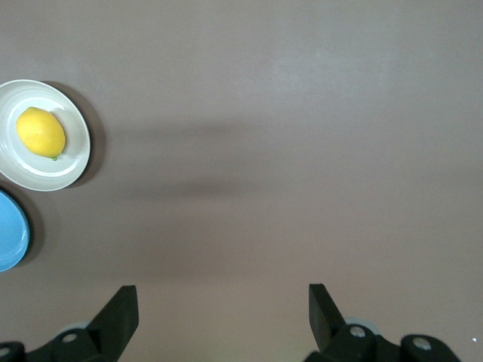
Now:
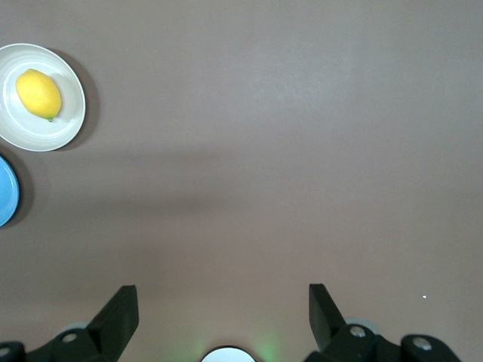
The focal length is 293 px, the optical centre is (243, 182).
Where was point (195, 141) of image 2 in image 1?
[210, 172]
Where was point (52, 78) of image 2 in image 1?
[53, 113]
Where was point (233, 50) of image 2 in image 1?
[248, 70]
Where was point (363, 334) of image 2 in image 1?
on the gripper
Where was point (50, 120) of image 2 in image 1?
[55, 158]
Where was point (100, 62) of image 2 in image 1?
[103, 93]
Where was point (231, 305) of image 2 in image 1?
[256, 341]
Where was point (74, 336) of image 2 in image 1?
on the gripper
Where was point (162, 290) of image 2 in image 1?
[183, 326]
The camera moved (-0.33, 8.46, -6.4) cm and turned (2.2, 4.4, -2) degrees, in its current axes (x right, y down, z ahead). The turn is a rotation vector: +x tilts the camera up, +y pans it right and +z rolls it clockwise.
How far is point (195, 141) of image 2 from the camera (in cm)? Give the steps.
In image 1: (210, 172)
Lens distortion: small
With the camera's turn undone = (210, 172) rotated by (-2.2, -4.4, 2) degrees = (187, 182)
Parallax in y = 182 - 141 = 41 px
Pixels from centre = 182 - 182 = 0 px
Depth = (focal length * move down - pixels from centre * move ahead) / parallax = (293 * 8.46 - 0 * (-6.4)) / 41 = (2478.78 - 0) / 41 = 2478.78 / 41 = 60.5 cm
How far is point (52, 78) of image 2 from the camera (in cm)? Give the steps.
In image 1: (53, 113)
Lens distortion: small
With the camera's turn undone = (53, 113) rotated by (-2.2, -4.4, 2) degrees = (24, 114)
Parallax in y = 114 - 78 = 36 px
Pixels from centre = 114 - 182 = -68 px
Depth = (focal length * move down - pixels from centre * move ahead) / parallax = (293 * 8.46 - (-68) * (-6.4)) / 36 = (2478.78 - 435.2) / 36 = 2043.58 / 36 = 56.8 cm
